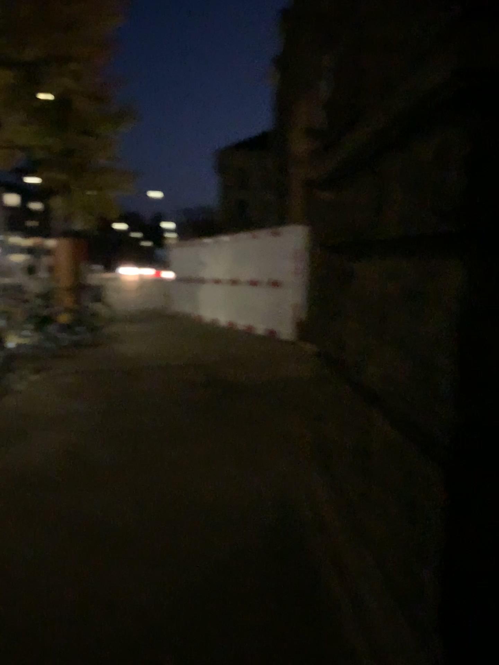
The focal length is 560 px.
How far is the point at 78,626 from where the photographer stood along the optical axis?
6.86 feet

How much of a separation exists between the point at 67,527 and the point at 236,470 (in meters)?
1.20

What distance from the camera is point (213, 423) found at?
4883mm

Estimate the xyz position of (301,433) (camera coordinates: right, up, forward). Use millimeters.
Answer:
(427, -876, 4527)

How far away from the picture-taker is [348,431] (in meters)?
2.38

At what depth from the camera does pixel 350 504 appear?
2.33 meters

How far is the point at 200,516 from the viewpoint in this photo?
3.01m

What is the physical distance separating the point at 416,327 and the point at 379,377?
381 millimetres

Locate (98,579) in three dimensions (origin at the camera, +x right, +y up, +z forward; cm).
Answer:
(-64, -109, 240)

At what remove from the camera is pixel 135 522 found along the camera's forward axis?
9.66 ft

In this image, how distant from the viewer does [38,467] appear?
12.4ft

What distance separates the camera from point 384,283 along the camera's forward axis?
1887 mm

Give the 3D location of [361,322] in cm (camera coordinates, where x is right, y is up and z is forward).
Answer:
(43, 1, 216)

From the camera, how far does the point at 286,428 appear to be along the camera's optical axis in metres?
4.73
